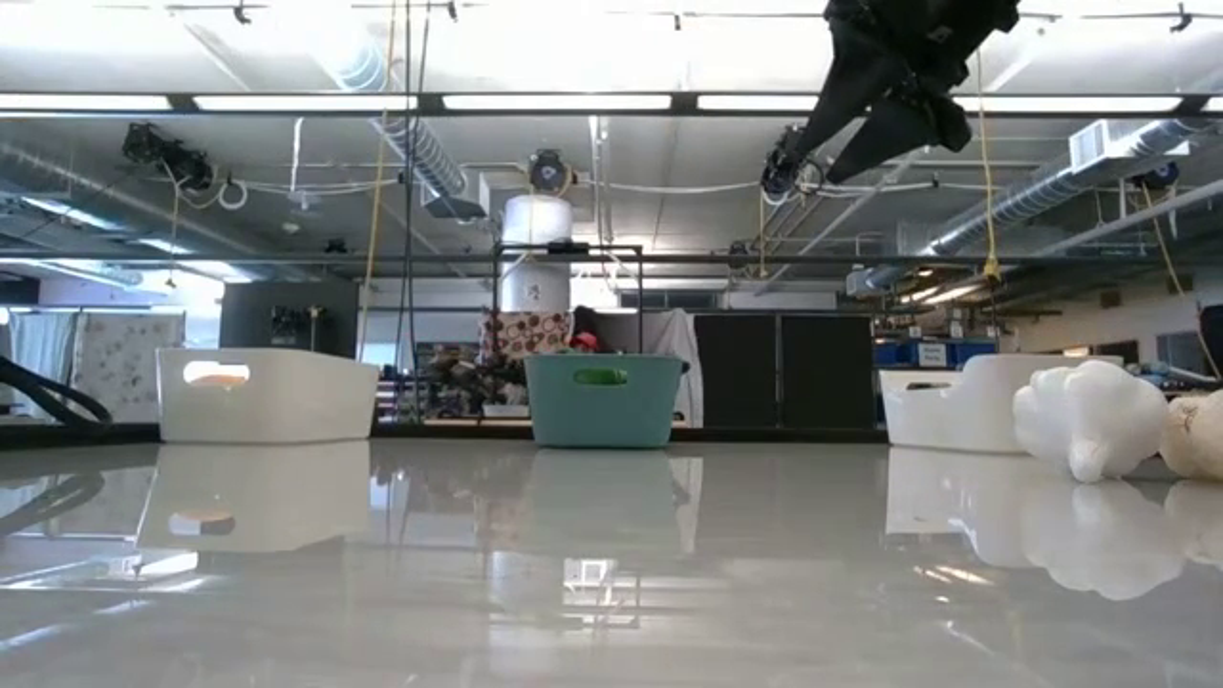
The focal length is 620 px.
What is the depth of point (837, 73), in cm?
40.9
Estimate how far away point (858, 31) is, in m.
0.383
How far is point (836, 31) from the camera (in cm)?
39.9
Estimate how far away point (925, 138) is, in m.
0.443
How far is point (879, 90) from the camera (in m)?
0.392
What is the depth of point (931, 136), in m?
0.442
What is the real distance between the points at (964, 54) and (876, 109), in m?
0.070
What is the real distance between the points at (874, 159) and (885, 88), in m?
0.066
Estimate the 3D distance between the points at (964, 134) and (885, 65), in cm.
12.1
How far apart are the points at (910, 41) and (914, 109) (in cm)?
7.9
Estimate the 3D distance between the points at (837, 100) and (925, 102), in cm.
8.7
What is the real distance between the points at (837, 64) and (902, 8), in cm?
6.2
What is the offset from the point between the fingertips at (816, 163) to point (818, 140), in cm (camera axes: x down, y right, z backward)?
-0.7, -0.8, 2.9
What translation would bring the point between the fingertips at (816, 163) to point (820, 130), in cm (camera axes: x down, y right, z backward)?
-1.2, -0.8, 3.2
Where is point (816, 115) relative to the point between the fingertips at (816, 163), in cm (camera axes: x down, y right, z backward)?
-2.3, -1.0, 3.0
